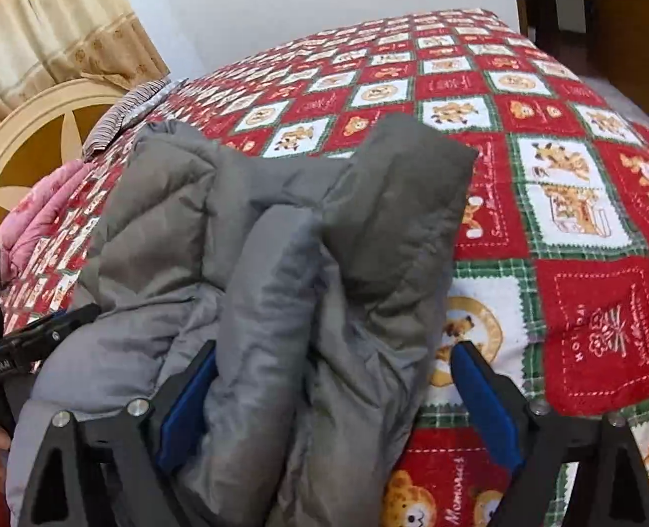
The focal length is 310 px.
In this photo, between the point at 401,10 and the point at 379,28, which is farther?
the point at 401,10

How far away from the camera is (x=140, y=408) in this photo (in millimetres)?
68

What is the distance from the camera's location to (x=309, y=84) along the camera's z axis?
1.502ft

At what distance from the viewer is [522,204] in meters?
0.182

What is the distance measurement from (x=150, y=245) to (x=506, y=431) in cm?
18.9

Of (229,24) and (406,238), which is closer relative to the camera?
(406,238)

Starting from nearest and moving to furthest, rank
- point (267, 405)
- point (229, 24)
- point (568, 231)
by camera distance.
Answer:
point (267, 405)
point (568, 231)
point (229, 24)

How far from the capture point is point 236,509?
6.8cm

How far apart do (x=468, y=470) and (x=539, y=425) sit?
0.233 feet

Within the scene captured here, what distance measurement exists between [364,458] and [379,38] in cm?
76.9

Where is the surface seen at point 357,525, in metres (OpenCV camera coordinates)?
(0.010, 0.084, 0.073)

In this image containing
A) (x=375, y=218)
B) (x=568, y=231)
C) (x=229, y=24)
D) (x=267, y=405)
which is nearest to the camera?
(x=267, y=405)

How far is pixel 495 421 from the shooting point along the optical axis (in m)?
0.068

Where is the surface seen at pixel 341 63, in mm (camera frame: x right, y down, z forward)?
(28, -378, 498)

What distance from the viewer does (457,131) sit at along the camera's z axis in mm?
247

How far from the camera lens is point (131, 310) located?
16.1cm

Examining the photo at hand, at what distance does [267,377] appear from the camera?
86mm

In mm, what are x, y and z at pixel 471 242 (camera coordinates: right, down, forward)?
(93, -13, 181)

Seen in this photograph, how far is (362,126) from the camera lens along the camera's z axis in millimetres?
295

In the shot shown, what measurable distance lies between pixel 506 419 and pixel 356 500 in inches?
2.06

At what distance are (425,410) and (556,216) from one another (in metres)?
0.154

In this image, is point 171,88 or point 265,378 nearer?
point 265,378

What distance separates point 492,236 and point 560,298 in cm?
6.2
